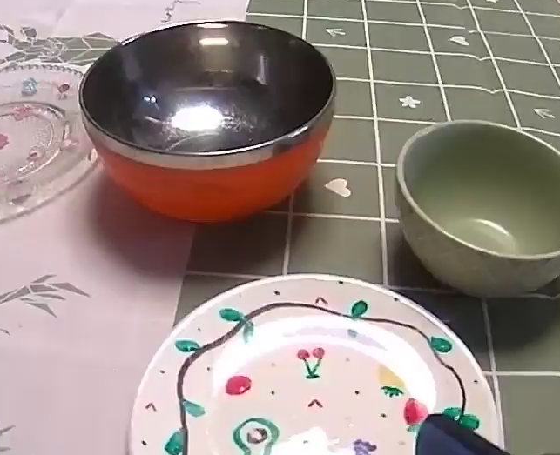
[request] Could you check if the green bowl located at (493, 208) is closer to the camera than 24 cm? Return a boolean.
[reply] false
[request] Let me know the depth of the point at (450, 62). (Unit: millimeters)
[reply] around 486 mm
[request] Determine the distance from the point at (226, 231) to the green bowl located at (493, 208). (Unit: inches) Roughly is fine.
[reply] around 6 in
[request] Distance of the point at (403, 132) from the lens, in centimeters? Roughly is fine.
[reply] around 42 cm
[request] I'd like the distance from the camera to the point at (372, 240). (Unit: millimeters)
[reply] around 346 mm
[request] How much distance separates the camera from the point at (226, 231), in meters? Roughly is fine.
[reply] around 0.35 m
